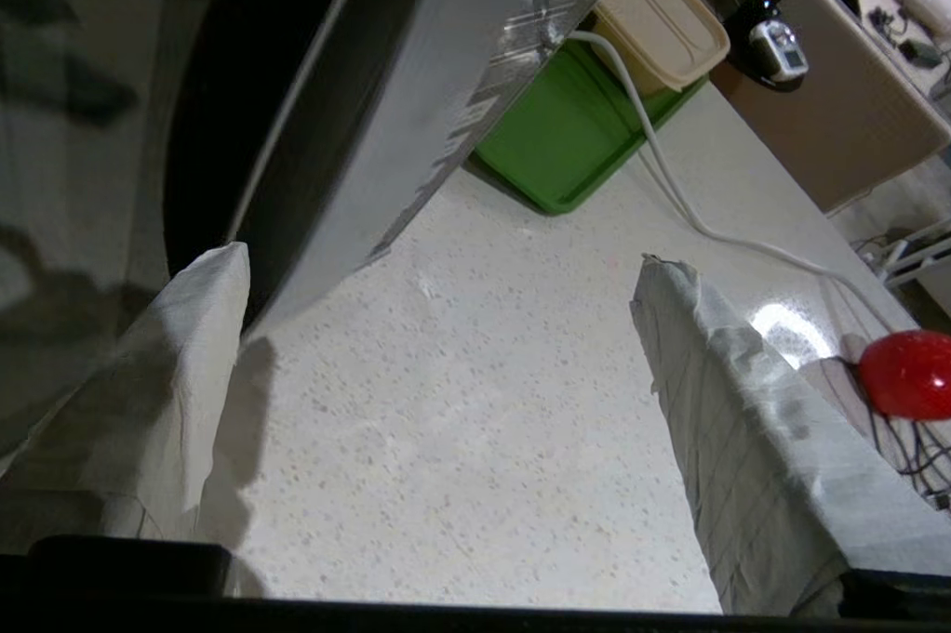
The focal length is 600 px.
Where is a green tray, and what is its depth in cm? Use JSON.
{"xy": [565, 137], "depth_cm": 43.9}
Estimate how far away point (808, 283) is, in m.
0.503
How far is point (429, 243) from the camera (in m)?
0.365
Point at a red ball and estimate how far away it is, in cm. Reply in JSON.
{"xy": [920, 371], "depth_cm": 43.6}
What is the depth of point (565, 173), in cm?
42.5
